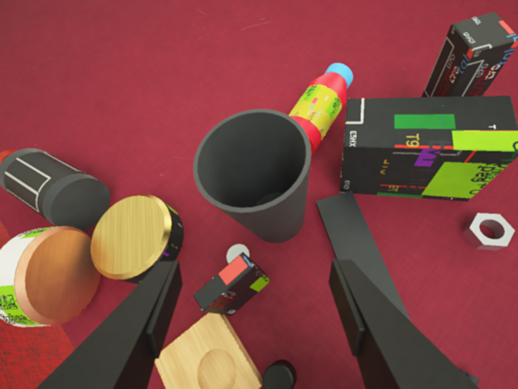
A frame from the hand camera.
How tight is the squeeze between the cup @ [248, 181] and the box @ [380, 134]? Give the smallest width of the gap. 1.2 in.
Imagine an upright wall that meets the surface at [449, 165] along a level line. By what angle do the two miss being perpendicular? 90 deg.
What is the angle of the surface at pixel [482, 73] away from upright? 0 deg.
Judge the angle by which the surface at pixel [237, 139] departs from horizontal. 84 deg.
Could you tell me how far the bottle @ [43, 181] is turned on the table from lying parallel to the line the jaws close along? 30 deg.
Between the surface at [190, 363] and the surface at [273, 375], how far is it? 2.8 in.
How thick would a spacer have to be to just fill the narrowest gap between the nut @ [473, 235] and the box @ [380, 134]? 0.6 in.
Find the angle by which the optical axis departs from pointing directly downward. 29 deg.
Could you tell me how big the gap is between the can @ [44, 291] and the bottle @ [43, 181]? 0.2 in.
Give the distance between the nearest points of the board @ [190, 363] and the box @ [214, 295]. 0.2 in.
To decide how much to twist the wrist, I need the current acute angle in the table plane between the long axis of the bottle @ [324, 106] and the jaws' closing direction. 56 deg.
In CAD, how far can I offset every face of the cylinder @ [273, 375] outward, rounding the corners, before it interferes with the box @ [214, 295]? 2.0 in.
